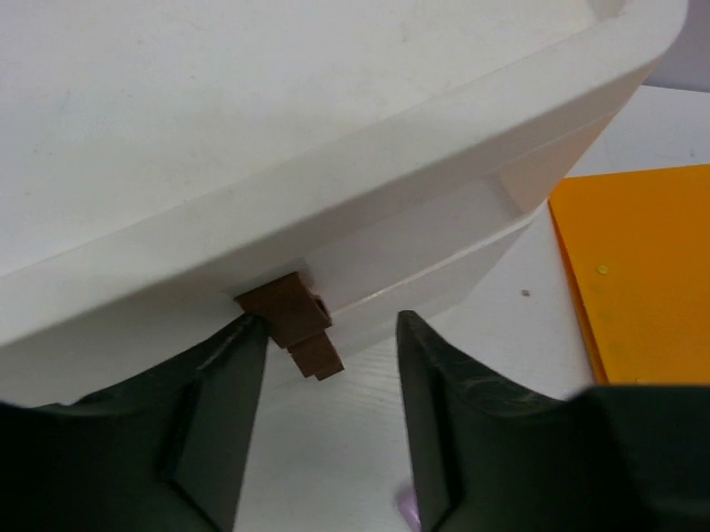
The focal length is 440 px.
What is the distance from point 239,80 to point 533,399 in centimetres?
11.0

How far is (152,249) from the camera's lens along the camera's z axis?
9.8 cm

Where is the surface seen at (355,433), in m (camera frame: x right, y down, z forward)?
(0.006, 0.120, 0.318)

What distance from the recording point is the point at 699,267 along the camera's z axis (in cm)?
33.1

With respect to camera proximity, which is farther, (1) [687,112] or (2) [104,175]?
(1) [687,112]

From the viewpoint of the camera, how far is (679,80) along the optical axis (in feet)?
1.277

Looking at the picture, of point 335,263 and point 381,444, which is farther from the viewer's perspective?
point 381,444

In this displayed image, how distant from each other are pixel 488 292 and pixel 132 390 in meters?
0.307

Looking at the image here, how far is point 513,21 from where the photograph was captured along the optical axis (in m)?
0.123

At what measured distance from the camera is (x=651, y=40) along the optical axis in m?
0.109

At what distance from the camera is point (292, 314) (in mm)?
144

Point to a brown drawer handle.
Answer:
(295, 317)

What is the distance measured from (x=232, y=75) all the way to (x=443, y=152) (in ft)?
0.213

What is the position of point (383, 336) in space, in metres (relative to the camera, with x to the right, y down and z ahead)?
(0.027, 0.048, 0.317)

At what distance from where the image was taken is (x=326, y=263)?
132mm

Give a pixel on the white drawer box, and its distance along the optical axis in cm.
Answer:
[277, 133], 12.0 cm

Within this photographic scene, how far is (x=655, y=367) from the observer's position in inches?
11.89

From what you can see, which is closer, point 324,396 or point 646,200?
point 324,396

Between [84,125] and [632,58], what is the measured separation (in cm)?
14.5
